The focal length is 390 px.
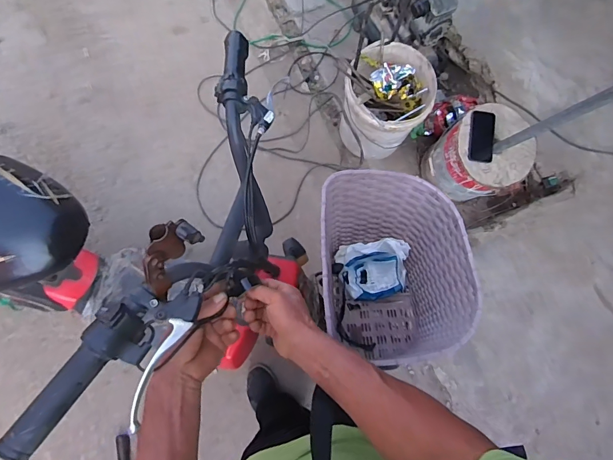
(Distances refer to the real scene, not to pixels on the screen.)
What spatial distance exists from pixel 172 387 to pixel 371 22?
153.0 cm

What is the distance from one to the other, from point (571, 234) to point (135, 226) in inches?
62.12

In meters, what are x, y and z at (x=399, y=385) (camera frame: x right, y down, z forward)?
(0.113, 0.188, 0.468)

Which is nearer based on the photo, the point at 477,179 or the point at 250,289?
the point at 250,289

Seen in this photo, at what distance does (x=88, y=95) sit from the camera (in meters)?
1.598

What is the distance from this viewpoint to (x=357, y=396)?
18.54 inches

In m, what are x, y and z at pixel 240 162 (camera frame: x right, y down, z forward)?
(-0.099, -0.101, 0.592)

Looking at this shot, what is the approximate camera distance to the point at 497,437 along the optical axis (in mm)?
1379

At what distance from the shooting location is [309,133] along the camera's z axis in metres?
1.539

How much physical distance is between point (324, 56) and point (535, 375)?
147.2 centimetres

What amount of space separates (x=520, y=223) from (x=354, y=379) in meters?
1.190

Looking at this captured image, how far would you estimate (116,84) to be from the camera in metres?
1.588

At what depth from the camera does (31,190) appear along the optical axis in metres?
0.844

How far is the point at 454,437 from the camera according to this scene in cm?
41.1

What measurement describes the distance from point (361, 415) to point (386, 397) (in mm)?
39

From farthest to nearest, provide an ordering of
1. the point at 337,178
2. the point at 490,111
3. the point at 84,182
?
the point at 84,182
the point at 490,111
the point at 337,178

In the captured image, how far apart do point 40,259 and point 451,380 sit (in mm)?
1309

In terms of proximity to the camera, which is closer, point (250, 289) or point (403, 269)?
point (250, 289)

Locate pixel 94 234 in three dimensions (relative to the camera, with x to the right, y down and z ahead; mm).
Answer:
(-750, 15, 1409)

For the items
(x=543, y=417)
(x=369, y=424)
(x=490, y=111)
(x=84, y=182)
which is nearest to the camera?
(x=369, y=424)

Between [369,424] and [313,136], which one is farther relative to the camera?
[313,136]

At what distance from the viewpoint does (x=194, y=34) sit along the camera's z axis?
5.637ft

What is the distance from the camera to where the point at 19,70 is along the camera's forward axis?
5.412ft
